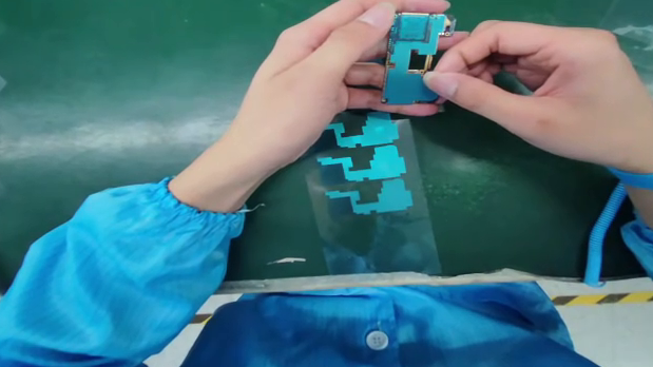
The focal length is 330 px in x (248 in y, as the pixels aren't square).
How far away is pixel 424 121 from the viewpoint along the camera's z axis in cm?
25.0

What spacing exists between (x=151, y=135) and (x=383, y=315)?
307 millimetres

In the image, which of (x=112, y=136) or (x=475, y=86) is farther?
(x=112, y=136)

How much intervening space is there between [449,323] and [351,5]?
1.147ft

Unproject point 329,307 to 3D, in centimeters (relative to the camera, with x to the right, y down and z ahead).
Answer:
(0.4, 16.9, 36.7)

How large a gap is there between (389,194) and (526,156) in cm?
11.5

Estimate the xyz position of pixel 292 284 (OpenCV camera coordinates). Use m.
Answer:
(-0.028, 0.109, 0.289)

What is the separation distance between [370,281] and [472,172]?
14.6cm

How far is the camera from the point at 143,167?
263 millimetres

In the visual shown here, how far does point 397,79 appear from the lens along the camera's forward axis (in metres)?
0.189

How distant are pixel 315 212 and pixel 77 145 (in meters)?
0.201

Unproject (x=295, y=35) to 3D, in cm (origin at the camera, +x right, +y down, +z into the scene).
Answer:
(-1.6, -10.3, 16.0)

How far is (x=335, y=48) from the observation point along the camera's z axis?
147mm

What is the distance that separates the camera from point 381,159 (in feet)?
0.846

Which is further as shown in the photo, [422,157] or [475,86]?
[422,157]

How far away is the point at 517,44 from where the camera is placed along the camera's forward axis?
0.518 ft

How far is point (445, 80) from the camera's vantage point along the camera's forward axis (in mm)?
180

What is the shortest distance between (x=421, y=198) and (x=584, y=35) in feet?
0.558

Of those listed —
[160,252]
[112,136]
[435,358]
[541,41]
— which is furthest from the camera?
[435,358]

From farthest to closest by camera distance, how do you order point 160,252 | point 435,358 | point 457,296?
point 457,296, point 435,358, point 160,252

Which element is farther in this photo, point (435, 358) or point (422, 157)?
point (435, 358)

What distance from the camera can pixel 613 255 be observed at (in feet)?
0.897

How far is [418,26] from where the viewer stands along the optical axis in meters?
0.172
